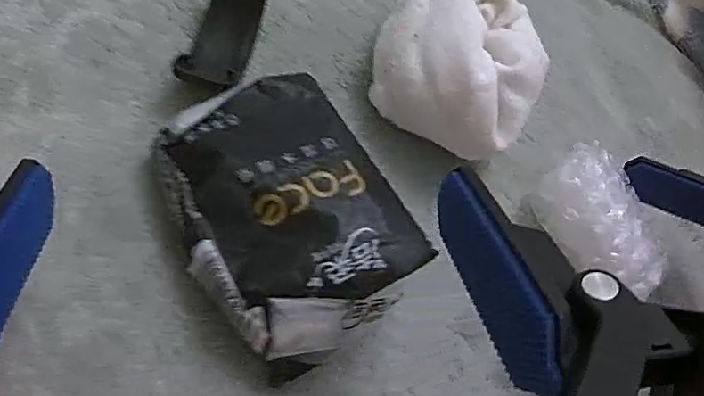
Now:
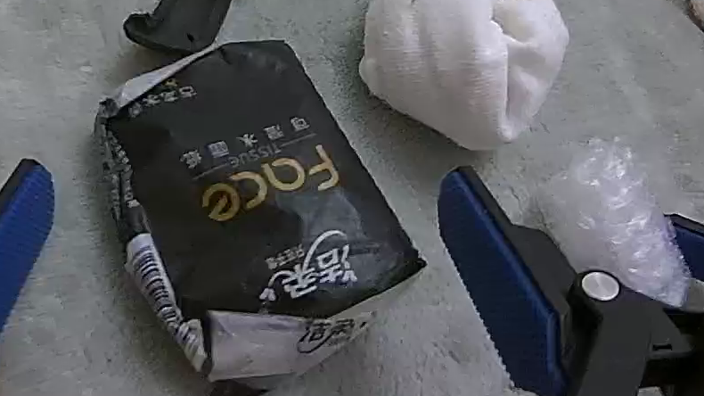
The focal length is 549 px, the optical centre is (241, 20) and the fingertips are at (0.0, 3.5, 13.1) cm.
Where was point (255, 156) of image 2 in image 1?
[296, 170]
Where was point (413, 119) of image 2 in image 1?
[417, 135]
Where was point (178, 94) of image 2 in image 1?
[226, 123]
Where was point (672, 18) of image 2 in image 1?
[645, 36]
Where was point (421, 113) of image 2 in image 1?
[425, 130]
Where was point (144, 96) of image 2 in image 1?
[198, 125]
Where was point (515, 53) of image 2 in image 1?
[504, 77]
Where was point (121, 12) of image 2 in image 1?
[162, 50]
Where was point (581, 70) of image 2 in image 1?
[562, 86]
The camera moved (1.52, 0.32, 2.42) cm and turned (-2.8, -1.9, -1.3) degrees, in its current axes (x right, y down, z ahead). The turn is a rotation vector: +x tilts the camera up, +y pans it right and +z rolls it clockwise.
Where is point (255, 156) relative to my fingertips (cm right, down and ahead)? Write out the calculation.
In image 1: (296, 170)
Lens distortion: small
Corrected for the turn = (296, 170) rotated by (2.8, 1.9, 1.3) degrees = (311, 143)
Disparity in x = 311 - 255 = 56 px
Pixels from centre = 311 - 241 = 70 px
Depth = (focal length × move right - pixels from centre × move ahead) / disparity = (549 × 1.52 - 70 × 2.42) / 56 = (834.48 - 169.4) / 56 = 665.08 / 56 = 11.9 cm
Right of the camera = (x - centre x) × depth / focal length = (255 - 241) × 11.9 / 549 = 0.3 cm
Down from the camera = (y - centre y) × depth / focal length = (156 - 20) × 11.9 / 549 = 2.9 cm
Offset = (right, down, depth) - fingertips = (0.3, 2.9, 11.9) - (0.0, 3.5, 13.1) = (0.3, -0.6, -1.2) cm
Would closing now pinch that exact spot? yes
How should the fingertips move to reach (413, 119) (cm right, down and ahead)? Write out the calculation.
In image 1: (417, 135)
Lens distortion: too large to triangulate
Estimated depth ≈ 15.5 cm
Right of the camera ≈ 5.1 cm
Down from the camera ≈ 2.9 cm
Offset = (right, down, depth) - fingertips = (5.1, 2.9, 15.5) - (0.0, 3.5, 13.1) = (5.1, -0.6, 2.4) cm
Would closing now pinch that exact spot? no
